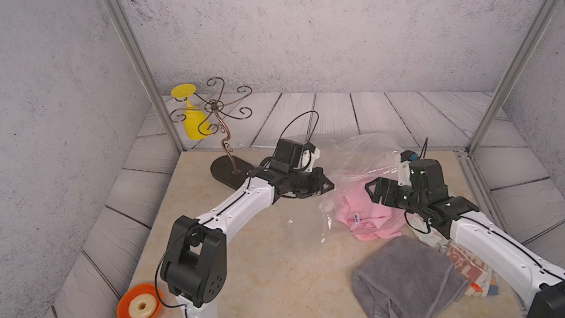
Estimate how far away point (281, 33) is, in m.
0.93
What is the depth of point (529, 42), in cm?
91.3
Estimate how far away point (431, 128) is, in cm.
120.2
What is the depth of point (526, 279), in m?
0.46
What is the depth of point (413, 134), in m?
1.23
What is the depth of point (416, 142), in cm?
125.8
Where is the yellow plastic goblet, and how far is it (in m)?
(195, 120), 0.981 m
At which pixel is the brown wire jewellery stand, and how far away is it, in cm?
(215, 105), 92.0 cm
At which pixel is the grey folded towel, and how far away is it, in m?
(405, 285), 0.834 m
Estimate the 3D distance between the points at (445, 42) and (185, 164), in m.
1.01
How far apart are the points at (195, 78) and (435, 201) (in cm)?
84.5
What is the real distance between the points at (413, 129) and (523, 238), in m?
0.52
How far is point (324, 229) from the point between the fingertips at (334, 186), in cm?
12.8
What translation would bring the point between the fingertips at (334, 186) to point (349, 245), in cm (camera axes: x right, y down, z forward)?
5.4, 18.8, 8.8
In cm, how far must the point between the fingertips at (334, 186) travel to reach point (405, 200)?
22.2
